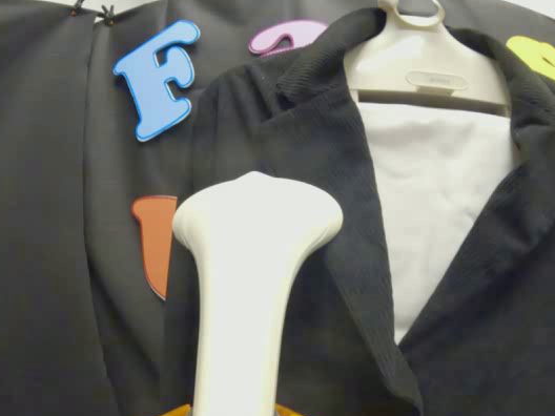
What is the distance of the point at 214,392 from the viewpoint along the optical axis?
0.333 ft

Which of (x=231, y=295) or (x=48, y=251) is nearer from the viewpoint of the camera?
(x=231, y=295)

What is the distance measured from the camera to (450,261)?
0.203 meters

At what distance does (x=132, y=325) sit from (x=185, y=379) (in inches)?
22.36

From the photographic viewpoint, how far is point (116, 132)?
0.823m

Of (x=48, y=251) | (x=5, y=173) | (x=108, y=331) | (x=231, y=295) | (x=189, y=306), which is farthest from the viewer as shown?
(x=108, y=331)

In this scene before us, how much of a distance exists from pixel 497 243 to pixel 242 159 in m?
0.195

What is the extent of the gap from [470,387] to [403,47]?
12.14 inches

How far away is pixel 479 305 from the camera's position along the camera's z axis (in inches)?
7.27

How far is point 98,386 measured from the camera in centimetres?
75.7

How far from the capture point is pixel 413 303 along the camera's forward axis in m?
0.211

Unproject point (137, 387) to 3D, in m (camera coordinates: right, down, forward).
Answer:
(-0.411, 0.595, 0.801)

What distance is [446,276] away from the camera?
0.200 meters

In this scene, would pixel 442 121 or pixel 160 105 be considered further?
pixel 160 105

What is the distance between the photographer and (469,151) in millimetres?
207

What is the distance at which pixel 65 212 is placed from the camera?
0.741 metres

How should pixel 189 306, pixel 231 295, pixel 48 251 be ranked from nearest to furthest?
pixel 231 295 → pixel 189 306 → pixel 48 251

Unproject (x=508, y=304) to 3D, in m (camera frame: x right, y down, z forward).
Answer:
(0.160, 0.062, 0.181)

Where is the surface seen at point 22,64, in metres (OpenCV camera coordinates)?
(-0.597, -0.468, 0.588)

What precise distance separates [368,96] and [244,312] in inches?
8.68

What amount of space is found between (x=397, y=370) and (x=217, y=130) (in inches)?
9.99

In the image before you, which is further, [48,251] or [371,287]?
[48,251]

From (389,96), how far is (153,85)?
2.352 feet
